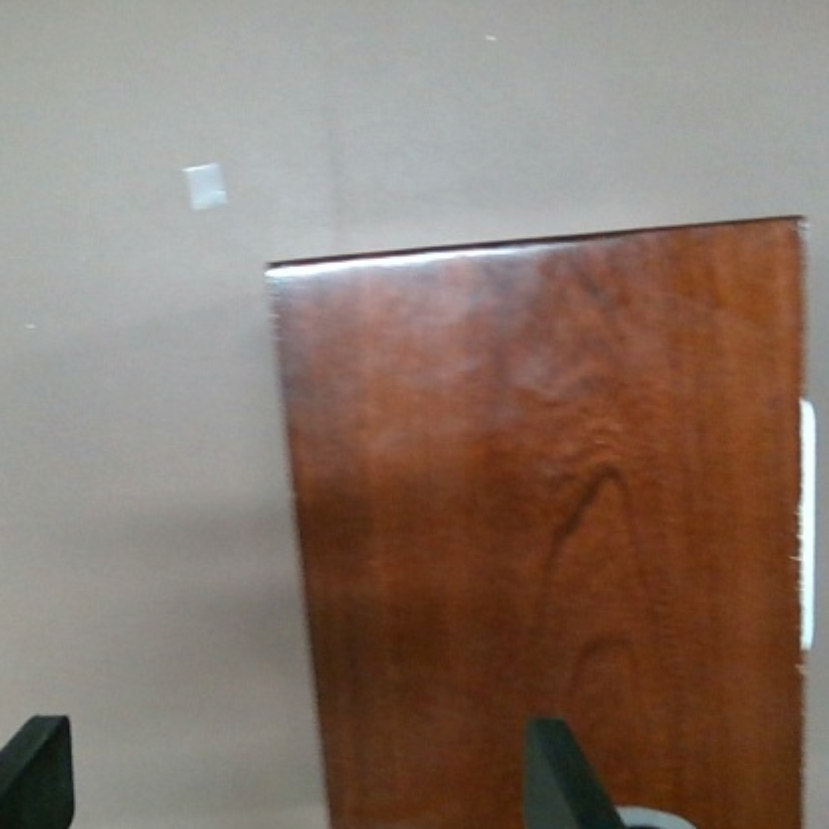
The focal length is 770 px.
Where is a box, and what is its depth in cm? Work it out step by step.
Position in the image: (561, 537)
Edges: (303, 582), (800, 538)
Apparent span = sqrt((800 - 303)^2 + (582 - 538)^2) = 499 px
Physical span: about 25.3 cm
Distance = focal length * physical span / apparent span = 770 * 25.3 / 499 = 39.0 cm
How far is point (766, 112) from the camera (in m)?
0.556
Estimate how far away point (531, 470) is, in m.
0.381
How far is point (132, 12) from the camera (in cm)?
54.0
